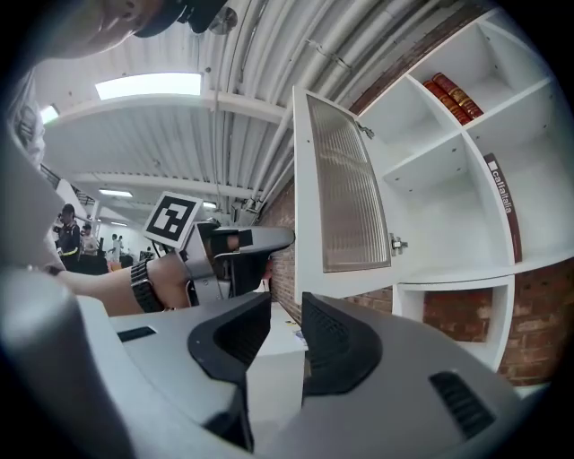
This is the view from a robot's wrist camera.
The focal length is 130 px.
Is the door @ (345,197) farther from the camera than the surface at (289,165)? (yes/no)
No.
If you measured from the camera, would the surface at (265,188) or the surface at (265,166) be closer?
surface at (265,166)
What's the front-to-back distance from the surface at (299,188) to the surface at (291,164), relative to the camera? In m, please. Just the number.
1.37
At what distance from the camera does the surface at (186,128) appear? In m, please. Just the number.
1.34
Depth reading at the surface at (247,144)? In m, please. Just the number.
1.76
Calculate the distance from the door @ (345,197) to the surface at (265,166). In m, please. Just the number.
1.60
